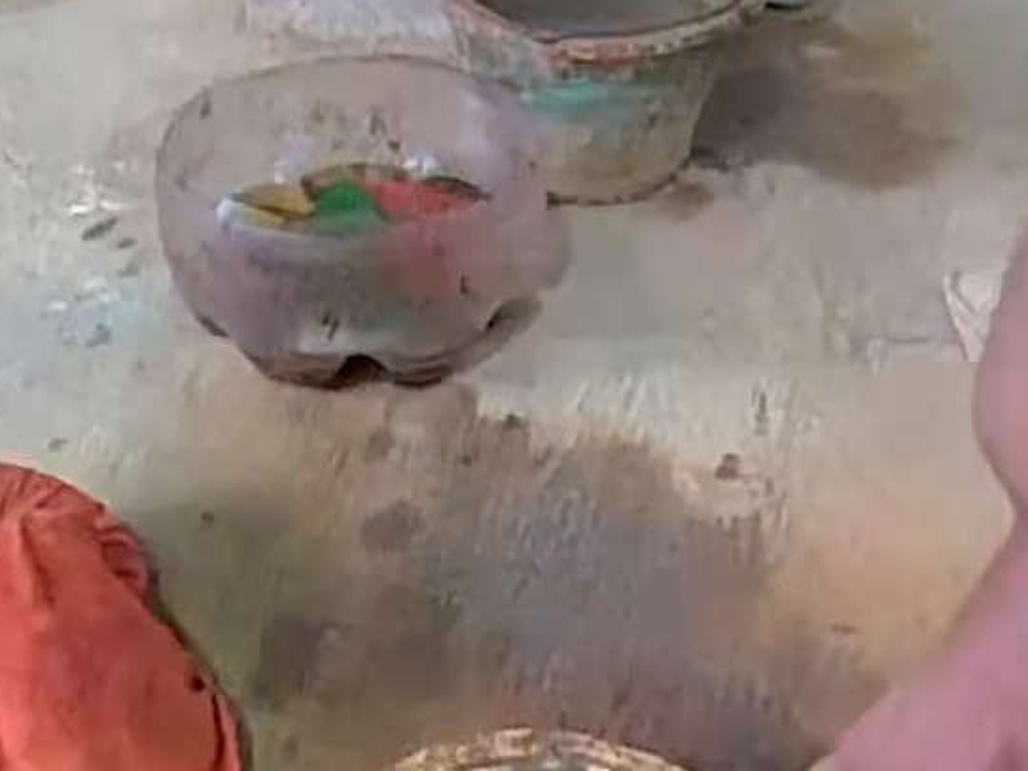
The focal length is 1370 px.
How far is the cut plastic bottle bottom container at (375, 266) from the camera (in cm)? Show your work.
Edges: (156, 223), (562, 223)
Real span ≈ 26.9 cm
Apparent span = 562 - 156 = 406 px
Depth = focal length × real span / apparent span = 1370 × 26.9 / 406 = 90.8 cm
